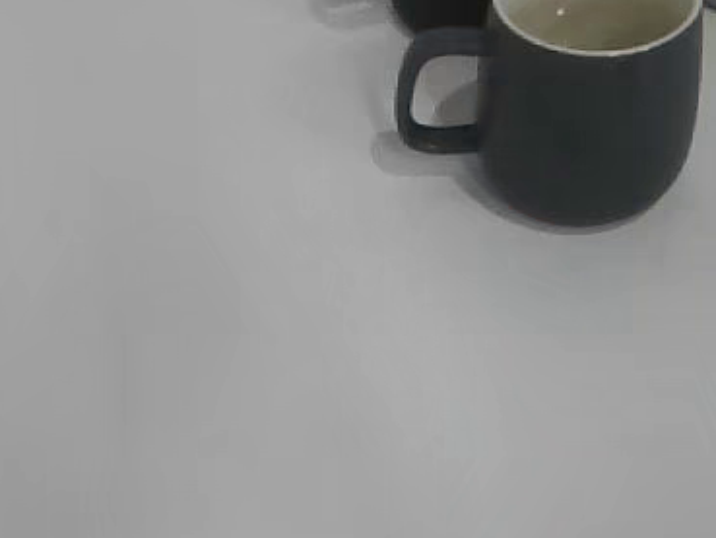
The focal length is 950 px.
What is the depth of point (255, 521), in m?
0.32
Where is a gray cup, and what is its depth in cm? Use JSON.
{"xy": [586, 88], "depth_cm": 34.1}
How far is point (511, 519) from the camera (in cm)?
31.4
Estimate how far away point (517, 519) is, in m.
0.31
